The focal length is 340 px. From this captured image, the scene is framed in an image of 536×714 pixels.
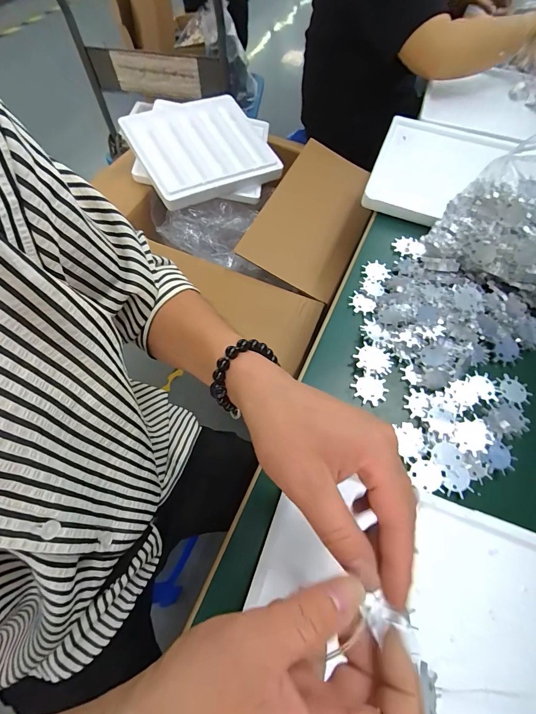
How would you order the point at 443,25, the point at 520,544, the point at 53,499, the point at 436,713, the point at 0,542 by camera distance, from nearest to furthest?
the point at 0,542, the point at 53,499, the point at 436,713, the point at 520,544, the point at 443,25

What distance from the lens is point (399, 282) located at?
18.06 inches

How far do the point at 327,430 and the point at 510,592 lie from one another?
10.28 inches

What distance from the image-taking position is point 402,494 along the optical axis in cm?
17.8

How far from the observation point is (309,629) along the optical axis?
0.153m

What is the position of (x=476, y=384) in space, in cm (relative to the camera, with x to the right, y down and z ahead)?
(24.2, 3.2, 39.1)

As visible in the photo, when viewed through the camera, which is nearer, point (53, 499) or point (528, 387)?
point (53, 499)

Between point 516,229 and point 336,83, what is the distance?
2.533 feet

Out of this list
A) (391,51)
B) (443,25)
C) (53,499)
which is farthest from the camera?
(391,51)

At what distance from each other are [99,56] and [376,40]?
1.043m

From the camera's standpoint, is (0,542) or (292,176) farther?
(292,176)

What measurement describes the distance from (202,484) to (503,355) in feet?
1.427

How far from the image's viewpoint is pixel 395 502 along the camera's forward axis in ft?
0.585

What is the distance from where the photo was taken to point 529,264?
1.292 feet

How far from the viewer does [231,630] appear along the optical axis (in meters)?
0.157

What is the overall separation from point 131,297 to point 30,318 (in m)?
0.105

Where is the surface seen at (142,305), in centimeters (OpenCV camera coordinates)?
(-11.1, -4.6, 29.9)

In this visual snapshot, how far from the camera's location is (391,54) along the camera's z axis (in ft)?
2.516

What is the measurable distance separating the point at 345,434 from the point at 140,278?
0.212 meters

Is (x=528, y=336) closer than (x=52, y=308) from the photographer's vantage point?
No

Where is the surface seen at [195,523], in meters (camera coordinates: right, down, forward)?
(-0.103, 0.237, 0.479)

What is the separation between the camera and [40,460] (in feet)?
0.678

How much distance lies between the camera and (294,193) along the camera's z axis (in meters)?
0.842
